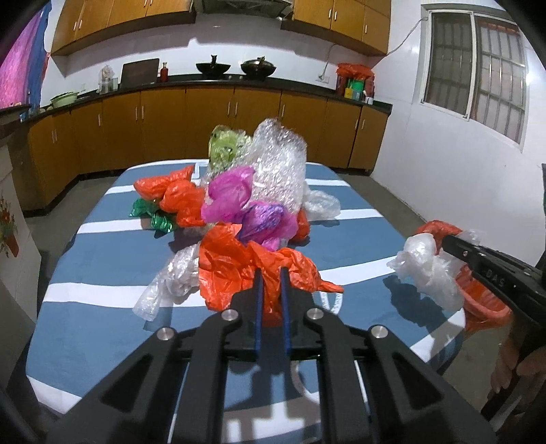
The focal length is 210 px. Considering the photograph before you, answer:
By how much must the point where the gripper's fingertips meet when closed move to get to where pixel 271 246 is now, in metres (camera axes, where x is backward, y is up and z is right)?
(-0.050, 0.015, 0.000)

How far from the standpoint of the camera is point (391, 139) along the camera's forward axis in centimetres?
173.3

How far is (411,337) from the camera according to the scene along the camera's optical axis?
0.16 meters

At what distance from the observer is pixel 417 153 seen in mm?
1453

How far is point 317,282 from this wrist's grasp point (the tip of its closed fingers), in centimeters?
3.3

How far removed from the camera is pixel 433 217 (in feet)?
4.46

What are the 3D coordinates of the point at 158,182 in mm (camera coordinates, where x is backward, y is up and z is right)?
(-254, 56, -155)

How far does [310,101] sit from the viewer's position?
1.51m

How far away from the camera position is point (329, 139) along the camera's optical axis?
1.75m

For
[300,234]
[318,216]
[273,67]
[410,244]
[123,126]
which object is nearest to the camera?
[410,244]

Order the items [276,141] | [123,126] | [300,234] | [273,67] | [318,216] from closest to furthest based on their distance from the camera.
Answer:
[300,234] → [276,141] → [318,216] → [123,126] → [273,67]

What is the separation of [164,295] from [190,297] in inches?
1.10

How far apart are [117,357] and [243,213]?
0.585 feet

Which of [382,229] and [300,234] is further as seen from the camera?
[382,229]

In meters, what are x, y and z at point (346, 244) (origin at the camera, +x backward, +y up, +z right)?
(-0.287, -0.030, 0.106)

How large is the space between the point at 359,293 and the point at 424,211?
1.74 m

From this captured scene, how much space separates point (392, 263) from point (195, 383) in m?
0.20

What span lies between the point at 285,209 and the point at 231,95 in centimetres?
154.0

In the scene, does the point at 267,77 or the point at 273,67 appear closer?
the point at 273,67

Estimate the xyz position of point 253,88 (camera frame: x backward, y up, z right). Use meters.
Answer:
(-1.364, 1.030, -0.140)

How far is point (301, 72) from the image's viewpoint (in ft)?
5.85

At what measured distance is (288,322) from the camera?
0.07m

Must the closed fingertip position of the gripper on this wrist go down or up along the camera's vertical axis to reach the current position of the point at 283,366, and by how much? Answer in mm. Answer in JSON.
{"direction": "down", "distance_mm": 81}

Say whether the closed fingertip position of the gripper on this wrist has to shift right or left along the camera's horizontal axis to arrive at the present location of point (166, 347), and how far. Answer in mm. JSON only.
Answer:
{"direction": "left", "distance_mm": 35}

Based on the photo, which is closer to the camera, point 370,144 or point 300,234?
point 300,234

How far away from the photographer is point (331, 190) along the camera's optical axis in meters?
0.44

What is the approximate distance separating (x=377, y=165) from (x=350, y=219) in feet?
6.63
